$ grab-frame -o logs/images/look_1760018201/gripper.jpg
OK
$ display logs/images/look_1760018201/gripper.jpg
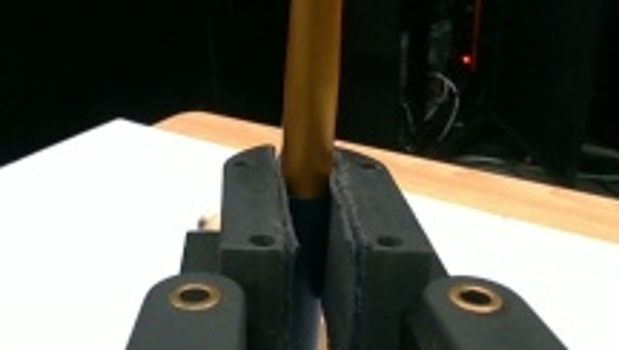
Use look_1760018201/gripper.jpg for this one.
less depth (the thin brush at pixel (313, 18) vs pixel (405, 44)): thin brush at pixel (313, 18)
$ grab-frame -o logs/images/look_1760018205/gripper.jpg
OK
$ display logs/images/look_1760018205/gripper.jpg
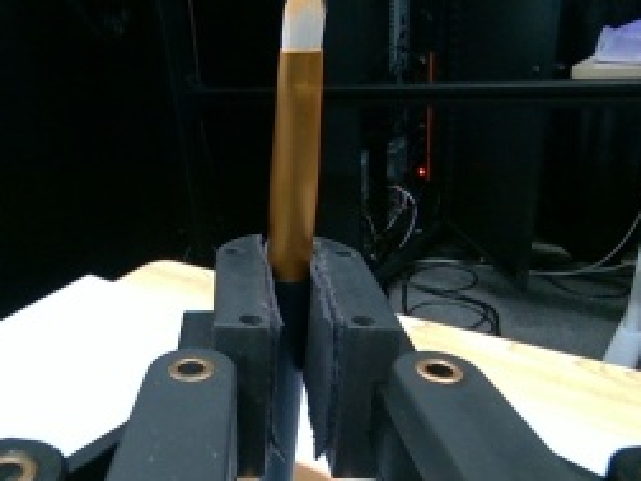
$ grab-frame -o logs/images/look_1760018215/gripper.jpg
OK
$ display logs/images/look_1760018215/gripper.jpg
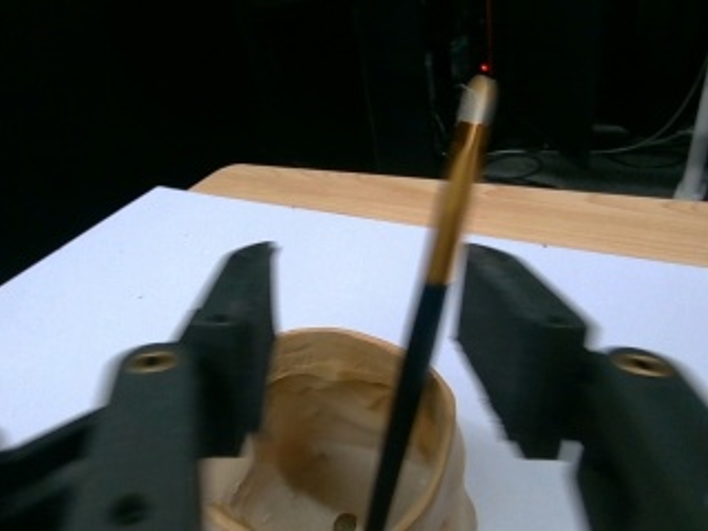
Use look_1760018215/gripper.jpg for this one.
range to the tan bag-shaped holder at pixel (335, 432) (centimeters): 18
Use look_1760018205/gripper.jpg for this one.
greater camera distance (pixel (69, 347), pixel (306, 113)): pixel (69, 347)
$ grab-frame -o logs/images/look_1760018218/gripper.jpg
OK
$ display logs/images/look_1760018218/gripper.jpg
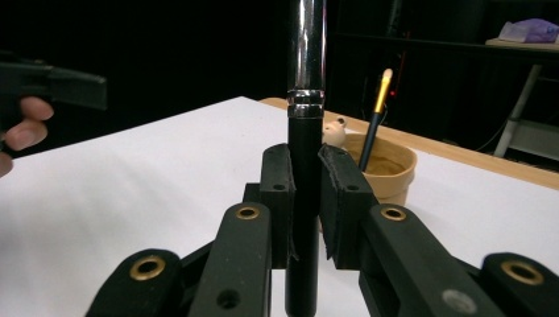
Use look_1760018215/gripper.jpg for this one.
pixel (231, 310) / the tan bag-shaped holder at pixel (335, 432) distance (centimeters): 12
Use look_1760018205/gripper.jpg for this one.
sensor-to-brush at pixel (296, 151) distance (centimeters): 9
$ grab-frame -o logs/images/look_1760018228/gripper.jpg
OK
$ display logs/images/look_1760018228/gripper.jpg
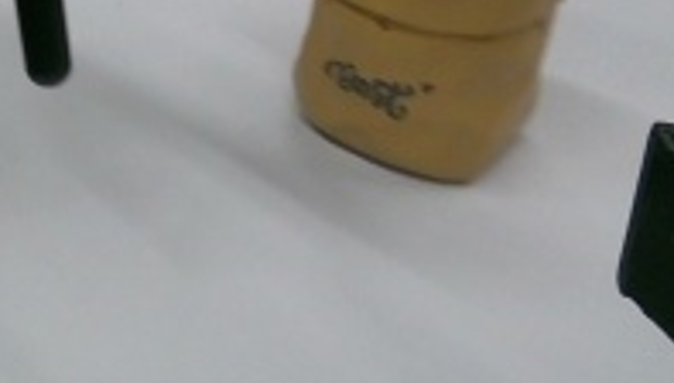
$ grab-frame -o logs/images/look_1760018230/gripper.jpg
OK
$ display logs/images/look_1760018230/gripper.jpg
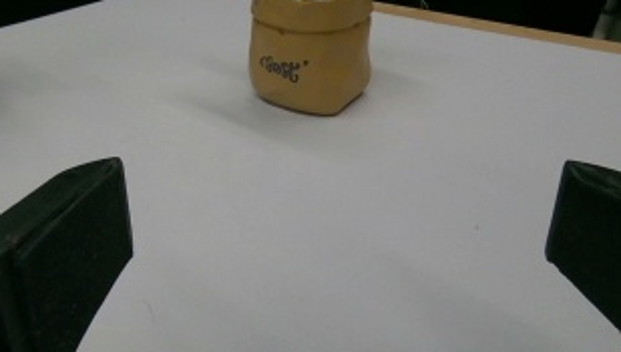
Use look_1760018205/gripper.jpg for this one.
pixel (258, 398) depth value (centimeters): 8
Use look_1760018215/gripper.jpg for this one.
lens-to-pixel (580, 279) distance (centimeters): 26
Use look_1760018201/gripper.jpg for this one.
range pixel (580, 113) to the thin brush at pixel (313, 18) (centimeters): 168
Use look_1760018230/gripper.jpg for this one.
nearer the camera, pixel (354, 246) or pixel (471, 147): pixel (354, 246)
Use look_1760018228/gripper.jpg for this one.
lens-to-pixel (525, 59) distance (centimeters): 24
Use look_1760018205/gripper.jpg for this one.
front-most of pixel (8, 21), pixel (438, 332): pixel (438, 332)
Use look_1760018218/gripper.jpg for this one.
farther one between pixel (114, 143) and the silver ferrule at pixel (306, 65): pixel (114, 143)
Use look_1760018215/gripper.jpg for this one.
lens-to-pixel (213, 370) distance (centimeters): 8
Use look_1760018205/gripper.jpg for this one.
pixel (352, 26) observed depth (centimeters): 151
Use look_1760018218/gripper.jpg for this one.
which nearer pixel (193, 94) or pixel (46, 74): pixel (46, 74)
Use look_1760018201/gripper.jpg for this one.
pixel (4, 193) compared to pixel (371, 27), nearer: pixel (4, 193)
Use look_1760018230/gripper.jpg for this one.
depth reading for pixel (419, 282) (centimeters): 18
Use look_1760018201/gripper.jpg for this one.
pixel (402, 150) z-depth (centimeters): 182
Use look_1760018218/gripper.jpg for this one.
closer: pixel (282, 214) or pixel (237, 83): pixel (282, 214)
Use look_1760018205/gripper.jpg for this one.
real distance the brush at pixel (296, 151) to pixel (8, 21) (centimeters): 131
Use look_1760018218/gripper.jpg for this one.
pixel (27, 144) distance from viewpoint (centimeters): 21
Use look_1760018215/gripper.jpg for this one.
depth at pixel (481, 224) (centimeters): 35
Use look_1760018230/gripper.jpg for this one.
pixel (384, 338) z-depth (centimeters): 16
